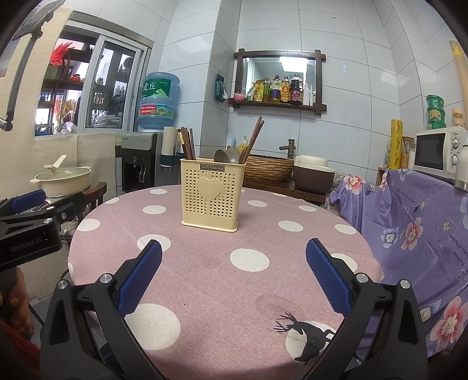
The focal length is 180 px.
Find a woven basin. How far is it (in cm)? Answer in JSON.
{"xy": [260, 168], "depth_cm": 98.6}
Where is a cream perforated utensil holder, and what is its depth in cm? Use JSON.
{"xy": [212, 186], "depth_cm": 38.0}
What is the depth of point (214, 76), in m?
1.093
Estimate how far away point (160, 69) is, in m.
1.143
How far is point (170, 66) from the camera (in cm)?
110.3
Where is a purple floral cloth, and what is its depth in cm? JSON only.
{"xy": [385, 211], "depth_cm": 71.6}
